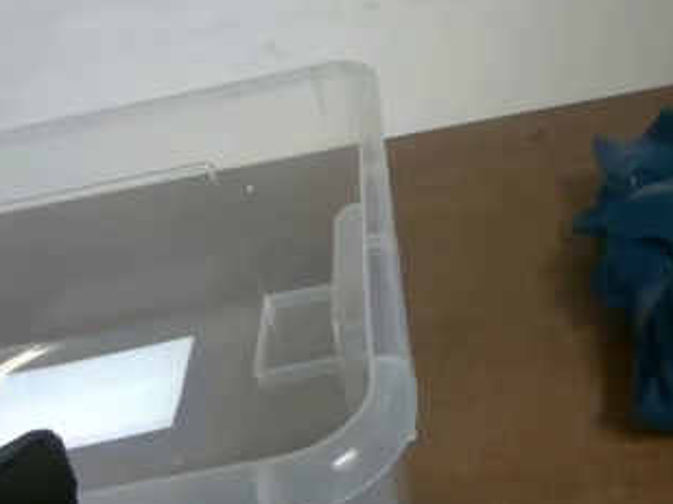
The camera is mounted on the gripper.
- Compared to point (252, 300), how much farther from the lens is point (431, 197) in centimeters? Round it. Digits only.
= 7
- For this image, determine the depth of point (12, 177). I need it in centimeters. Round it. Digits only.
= 41
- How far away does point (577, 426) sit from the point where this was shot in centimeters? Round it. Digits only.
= 31
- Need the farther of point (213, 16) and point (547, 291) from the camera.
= point (213, 16)
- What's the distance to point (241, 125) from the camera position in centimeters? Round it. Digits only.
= 40
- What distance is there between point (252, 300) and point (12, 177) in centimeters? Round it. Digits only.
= 15
